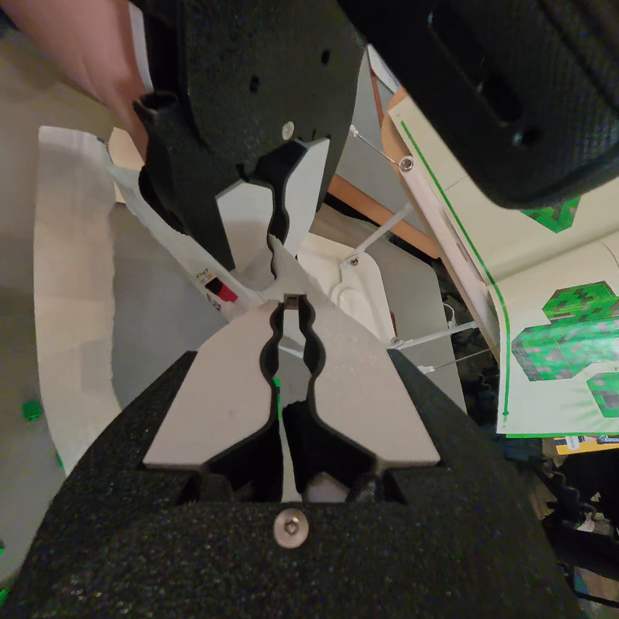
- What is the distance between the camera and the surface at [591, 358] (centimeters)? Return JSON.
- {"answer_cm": 22.3}
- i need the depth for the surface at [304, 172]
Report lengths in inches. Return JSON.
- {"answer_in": 5.2}
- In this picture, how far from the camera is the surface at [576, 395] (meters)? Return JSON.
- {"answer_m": 0.237}
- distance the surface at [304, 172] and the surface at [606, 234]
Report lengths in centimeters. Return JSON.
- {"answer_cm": 24.8}
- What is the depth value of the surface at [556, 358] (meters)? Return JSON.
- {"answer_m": 0.226}
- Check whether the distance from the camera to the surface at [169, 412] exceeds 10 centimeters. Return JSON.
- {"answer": false}
